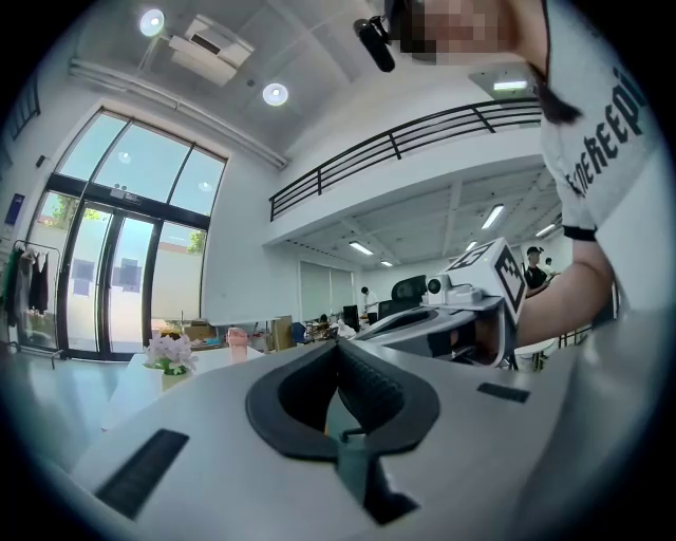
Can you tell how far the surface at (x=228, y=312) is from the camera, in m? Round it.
Approx. 2.6 meters.
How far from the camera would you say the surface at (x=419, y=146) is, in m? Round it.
Approx. 2.0 meters.
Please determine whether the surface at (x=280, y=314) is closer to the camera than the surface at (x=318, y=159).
Nope.
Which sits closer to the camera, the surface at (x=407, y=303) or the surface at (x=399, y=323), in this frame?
The surface at (x=399, y=323).
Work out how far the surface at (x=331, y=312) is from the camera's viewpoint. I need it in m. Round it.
Approx. 5.2 meters.
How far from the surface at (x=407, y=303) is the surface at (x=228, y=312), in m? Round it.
Approx. 3.0 meters.
